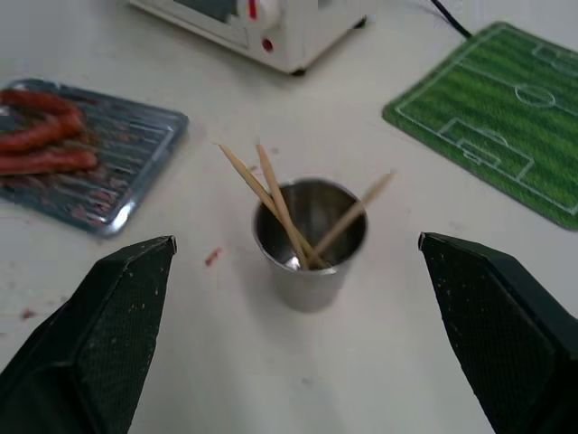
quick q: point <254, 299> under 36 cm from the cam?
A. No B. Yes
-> B
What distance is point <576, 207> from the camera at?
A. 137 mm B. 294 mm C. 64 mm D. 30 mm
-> B
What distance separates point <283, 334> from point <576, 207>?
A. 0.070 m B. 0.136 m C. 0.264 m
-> C
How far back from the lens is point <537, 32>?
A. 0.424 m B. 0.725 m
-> A
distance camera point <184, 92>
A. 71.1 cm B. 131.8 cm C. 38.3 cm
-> C
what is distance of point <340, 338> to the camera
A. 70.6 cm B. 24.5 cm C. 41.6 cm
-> B
